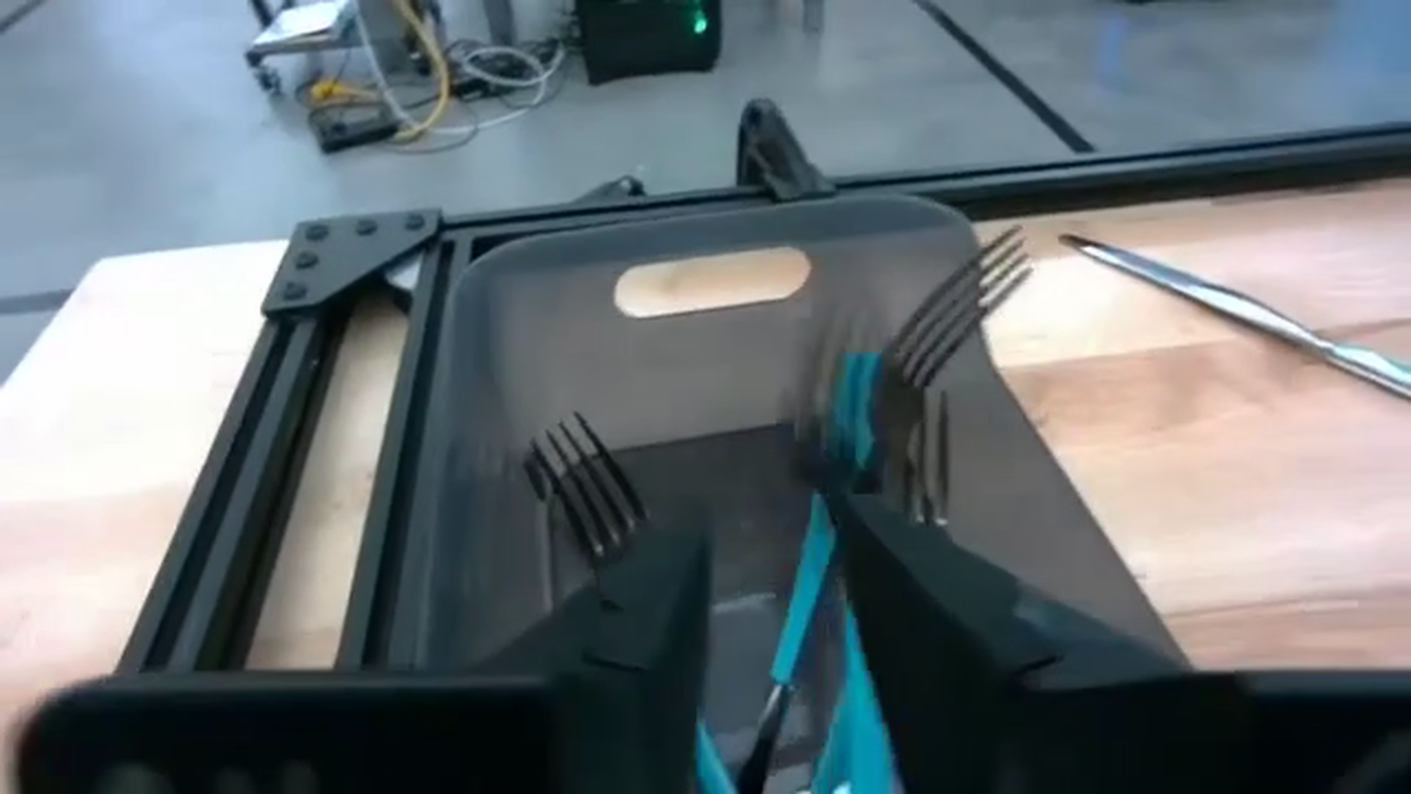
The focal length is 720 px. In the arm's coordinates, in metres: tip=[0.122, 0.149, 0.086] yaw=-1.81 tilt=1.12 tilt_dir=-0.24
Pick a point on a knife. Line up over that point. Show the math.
Knife: at (1354, 360)
Where the gripper would land: (753, 756)
Error right in the image ≈ 0.242 m
Error up in the image ≈ 0.143 m
Image right, in the arm's axes = (cos(yaw), sin(yaw)) = (cos(-1.81), sin(-1.81)) = (-0.237, -0.972)
Image up, in the arm's axes = (-sin(yaw), cos(yaw)) = (0.972, -0.237)
Move = error right × image right + error up × image up = 0.242 × (-0.237, -0.972) + 0.143 × (0.972, -0.237) = (0.082, -0.269) m
Target = tip + move = (0.122, 0.149) + (0.082, -0.269) = (0.204, -0.120) m
Distance to move = √(0.082² + (-0.269)²) = 0.281 m
Already lined up (within 0.02 m)? 0.281 ≥ 0.02, so no
